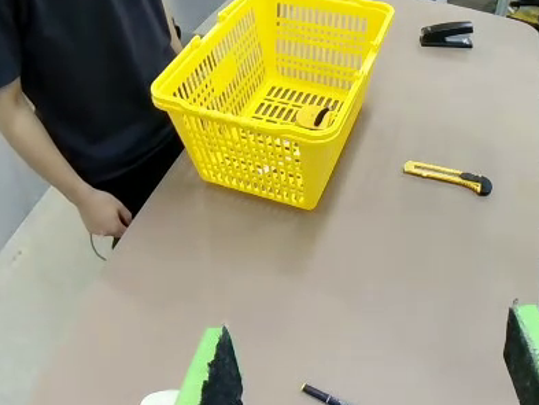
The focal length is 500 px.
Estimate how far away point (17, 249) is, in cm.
167.1
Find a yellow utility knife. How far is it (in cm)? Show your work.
Position in the image: (472, 181)
Edge pixels: (406, 163), (491, 189)
Span in pixels = sqrt((491 - 406)^2 + (189 - 163)^2) = 89 px
Physical span: about 14.3 cm
Distance = focal length * physical span / span in pixels = 500 * 14.3 / 89 = 80.3 cm
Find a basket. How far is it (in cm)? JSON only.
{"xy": [290, 48], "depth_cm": 87.7}
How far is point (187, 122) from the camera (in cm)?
62.6
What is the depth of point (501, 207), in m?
0.75
